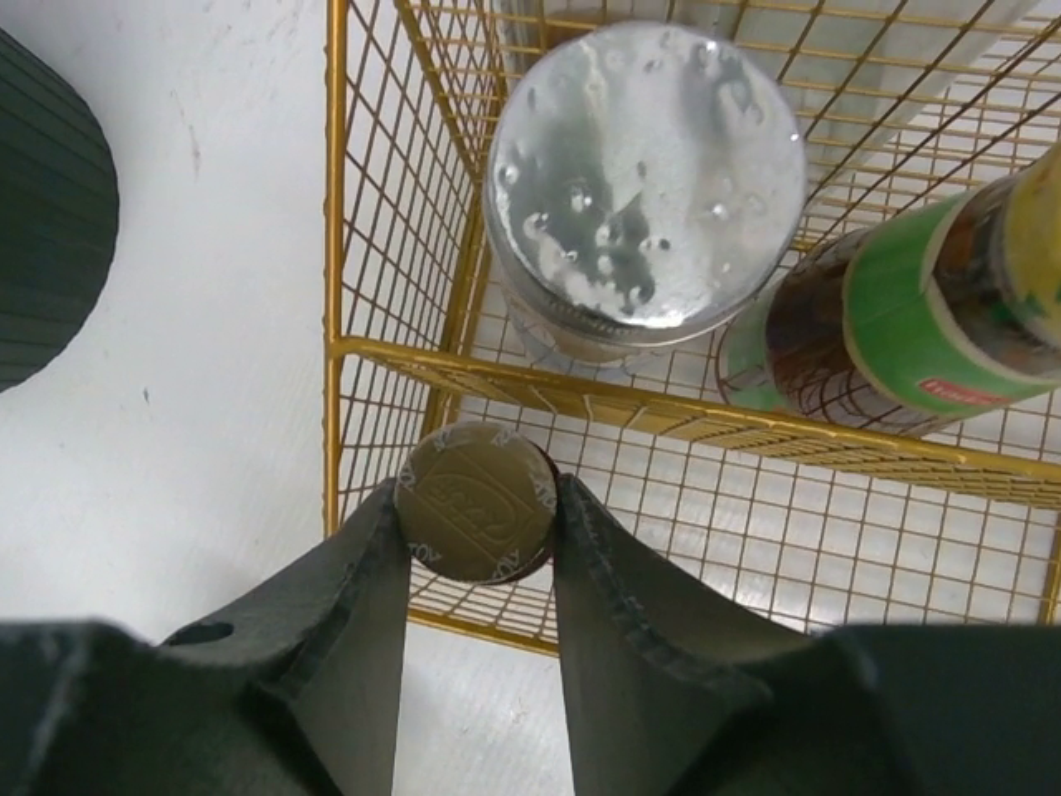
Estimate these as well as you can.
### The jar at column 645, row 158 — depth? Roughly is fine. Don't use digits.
Twelve centimetres.

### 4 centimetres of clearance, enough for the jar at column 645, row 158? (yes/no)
No.

